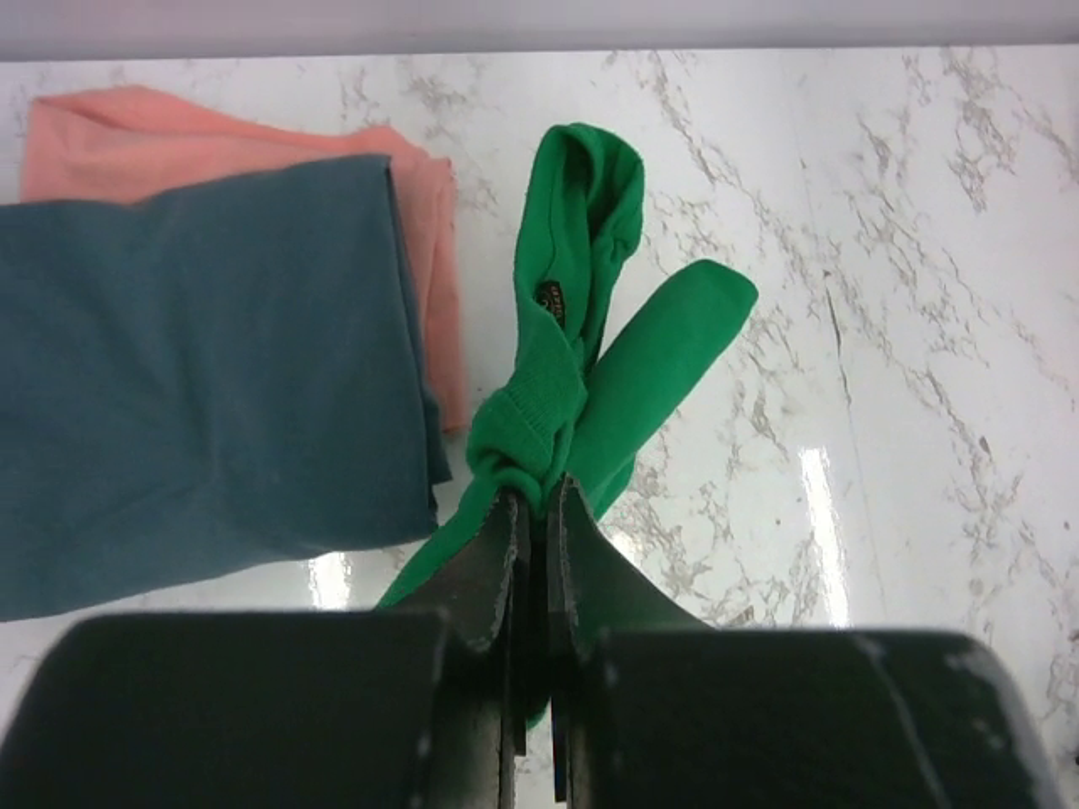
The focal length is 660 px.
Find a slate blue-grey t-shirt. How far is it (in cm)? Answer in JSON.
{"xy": [220, 408], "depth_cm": 33.7}
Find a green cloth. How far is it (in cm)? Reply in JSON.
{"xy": [575, 412], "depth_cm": 14.9}
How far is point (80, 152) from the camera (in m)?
0.354
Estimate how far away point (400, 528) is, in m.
0.353
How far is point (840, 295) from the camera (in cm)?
48.3
